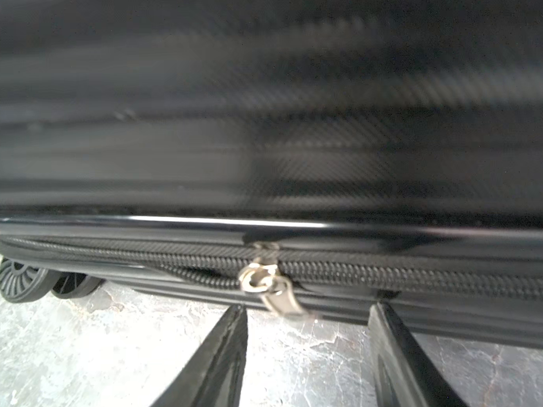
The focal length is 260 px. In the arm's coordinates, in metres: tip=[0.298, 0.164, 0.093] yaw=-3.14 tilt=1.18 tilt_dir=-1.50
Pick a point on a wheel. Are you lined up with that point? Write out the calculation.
Wheel: at (23, 281)
Going straight down, the gripper lands at: (333, 363)
Offset right in the picture ≈ -0.186 m
Offset up in the picture ≈ 0.035 m
Picture right, in the arm's axes = (cos(yaw), sin(yaw)) = (cos(-3.14), sin(-3.14)) = (-1.000, -0.002)
Picture up, in the arm's axes = (-sin(yaw), cos(yaw)) = (0.002, -1.000)
Move = offset right × picture right + offset up × picture up = -0.186 × (-1.000, -0.002) + 0.035 × (0.002, -1.000) = (0.186, -0.035) m
Target = tip + move = (0.298, 0.164) + (0.186, -0.035) = (0.484, 0.129) m
Length of the move = √(0.186² + (-0.035)²) = 0.189 m
Lined up (within 0.02 m)? 0.189 ≥ 0.02, so no
